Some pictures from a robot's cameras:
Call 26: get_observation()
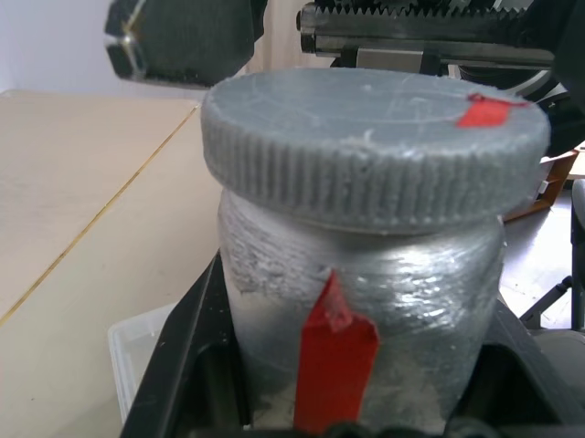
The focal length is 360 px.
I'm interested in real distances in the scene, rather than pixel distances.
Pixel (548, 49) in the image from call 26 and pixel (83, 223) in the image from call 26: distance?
35.8 centimetres

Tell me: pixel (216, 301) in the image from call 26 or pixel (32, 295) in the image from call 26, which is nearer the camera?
pixel (216, 301) in the image from call 26

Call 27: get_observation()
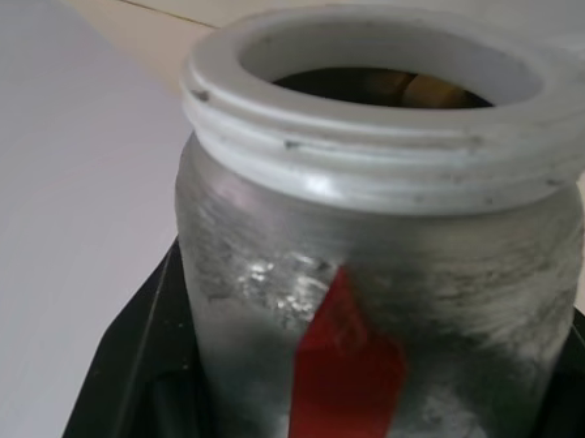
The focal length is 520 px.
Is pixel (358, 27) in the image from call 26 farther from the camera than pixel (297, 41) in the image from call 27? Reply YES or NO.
YES

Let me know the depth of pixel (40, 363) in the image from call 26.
21.5 centimetres

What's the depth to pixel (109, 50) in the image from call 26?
5.5 centimetres

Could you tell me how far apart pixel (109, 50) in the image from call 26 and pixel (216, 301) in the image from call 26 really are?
4.6 centimetres

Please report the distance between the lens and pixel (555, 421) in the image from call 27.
6.5 centimetres

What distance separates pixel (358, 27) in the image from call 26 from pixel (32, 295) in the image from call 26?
28.5 centimetres

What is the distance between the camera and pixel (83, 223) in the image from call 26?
33.1 centimetres

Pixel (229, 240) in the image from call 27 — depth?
5.6 centimetres

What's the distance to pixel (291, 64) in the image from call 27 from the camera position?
6.5 centimetres

